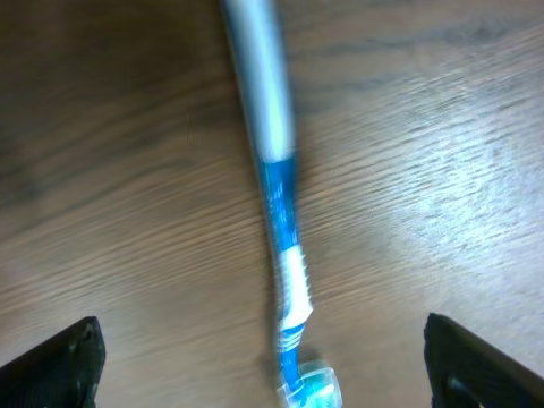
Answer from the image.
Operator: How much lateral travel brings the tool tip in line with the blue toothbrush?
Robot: 0.024 m to the right.
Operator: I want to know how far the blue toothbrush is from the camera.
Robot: 0.162 m.
